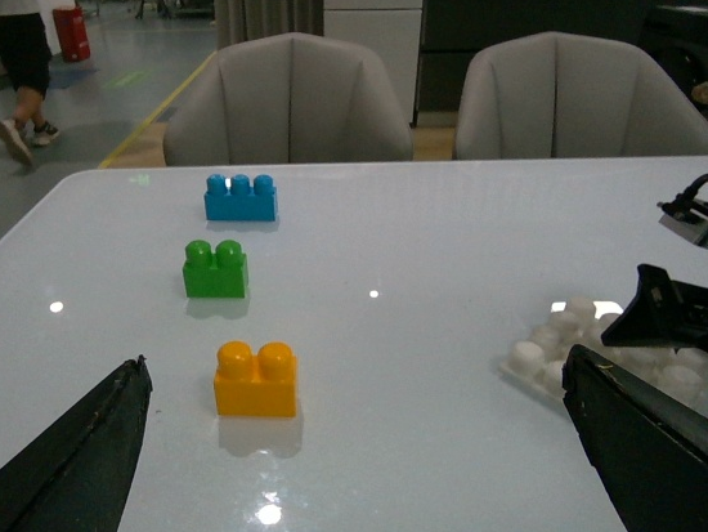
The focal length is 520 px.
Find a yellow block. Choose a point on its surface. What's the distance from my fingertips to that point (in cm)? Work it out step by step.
Where the fingertips would meet: pixel (340, 351), depth ≈ 10.2 cm
Yellow block: pixel (255, 380), depth ≈ 39.5 cm
Forward = object depth - fingertip depth = 39.5 - 10.2 = 29.3 cm
Right of the fingertips ≈ -4.0 cm
Down from the fingertips ≈ 8.4 cm
Distance = √(forward² + right² + down²) = √(29.3² + (-4.0)² + 8.4²) = 30.7 cm
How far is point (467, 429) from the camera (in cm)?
39.9
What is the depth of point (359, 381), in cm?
44.5
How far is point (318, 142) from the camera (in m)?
1.046
